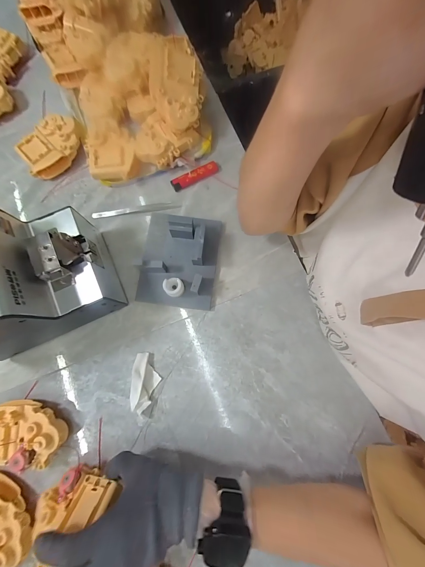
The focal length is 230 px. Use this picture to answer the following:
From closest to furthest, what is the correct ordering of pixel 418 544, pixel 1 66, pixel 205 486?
pixel 418 544 → pixel 205 486 → pixel 1 66

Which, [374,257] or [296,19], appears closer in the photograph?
[374,257]

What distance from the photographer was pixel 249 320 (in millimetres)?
335

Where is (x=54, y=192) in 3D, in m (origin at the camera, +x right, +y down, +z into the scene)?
(-0.256, -0.147, 0.377)

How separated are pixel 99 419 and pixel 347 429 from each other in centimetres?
32.9

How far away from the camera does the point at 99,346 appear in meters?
0.329

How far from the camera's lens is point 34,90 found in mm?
420

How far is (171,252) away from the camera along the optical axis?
34.6 centimetres

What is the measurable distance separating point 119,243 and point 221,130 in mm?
254

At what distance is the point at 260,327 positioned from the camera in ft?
1.094

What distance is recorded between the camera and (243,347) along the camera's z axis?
32.7 cm

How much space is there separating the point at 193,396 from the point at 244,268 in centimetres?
19.5

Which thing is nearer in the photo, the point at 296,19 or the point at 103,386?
the point at 103,386

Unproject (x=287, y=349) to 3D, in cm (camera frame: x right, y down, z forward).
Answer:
(10.6, 9.3, 32.7)

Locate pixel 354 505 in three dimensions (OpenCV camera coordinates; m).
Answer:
(0.138, 0.215, 0.225)

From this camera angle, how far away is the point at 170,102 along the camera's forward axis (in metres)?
0.327

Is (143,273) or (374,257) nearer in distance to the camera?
(374,257)

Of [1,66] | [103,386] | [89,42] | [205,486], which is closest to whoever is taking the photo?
[205,486]

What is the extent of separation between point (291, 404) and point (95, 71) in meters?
0.593

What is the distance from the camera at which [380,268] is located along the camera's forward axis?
0.664ft

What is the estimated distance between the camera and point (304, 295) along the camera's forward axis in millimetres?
345

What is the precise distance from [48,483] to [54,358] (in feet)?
0.504

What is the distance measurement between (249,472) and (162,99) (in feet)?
1.677
